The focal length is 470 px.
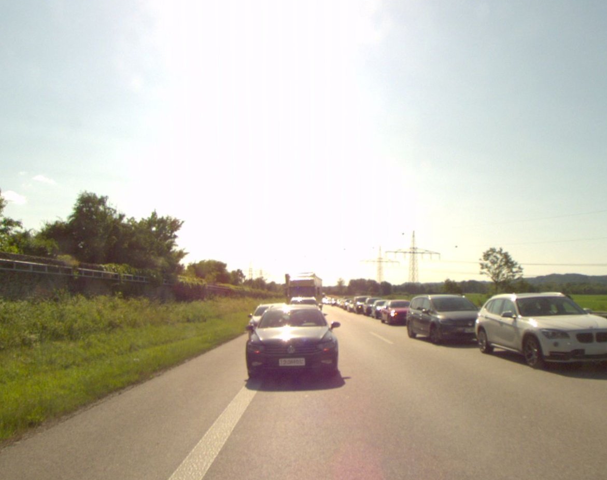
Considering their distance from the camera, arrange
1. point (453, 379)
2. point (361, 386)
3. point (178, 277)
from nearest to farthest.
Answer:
1. point (361, 386)
2. point (453, 379)
3. point (178, 277)

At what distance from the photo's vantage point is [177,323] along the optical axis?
23.5 meters

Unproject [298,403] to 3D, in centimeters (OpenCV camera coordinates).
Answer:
(-8, 265, 732)

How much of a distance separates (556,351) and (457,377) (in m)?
1.91

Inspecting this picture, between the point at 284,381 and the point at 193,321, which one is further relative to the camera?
the point at 193,321

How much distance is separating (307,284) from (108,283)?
2179cm

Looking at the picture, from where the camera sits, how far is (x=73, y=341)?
1377cm

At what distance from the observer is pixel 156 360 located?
13.0 m

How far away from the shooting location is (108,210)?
23.6m

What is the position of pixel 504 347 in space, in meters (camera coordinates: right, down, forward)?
(4.70, 2.54, 10.82)

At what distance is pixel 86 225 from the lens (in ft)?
75.5

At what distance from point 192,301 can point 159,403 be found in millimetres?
26434

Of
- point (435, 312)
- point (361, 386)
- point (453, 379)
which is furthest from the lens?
point (435, 312)

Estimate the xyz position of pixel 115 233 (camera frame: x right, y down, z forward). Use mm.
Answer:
(-9859, -239, 24962)

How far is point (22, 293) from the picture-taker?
14.2 metres

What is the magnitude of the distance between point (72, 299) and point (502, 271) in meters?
62.7

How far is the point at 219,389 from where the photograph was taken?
8784 mm

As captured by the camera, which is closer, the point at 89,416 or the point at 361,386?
the point at 89,416

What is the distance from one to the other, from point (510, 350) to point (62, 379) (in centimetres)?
1016

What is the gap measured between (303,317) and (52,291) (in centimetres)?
1009

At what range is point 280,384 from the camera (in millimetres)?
8903

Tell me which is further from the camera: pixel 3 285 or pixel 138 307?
pixel 138 307

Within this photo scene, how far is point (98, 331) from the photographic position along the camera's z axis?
15428mm
